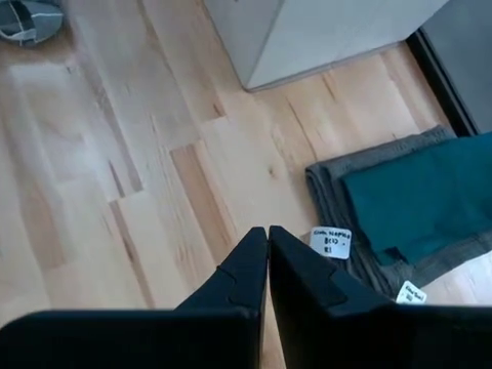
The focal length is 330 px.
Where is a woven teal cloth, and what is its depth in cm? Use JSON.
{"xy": [437, 195], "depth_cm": 41.6}
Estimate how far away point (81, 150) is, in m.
0.391
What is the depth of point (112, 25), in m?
0.434
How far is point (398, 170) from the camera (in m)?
0.414
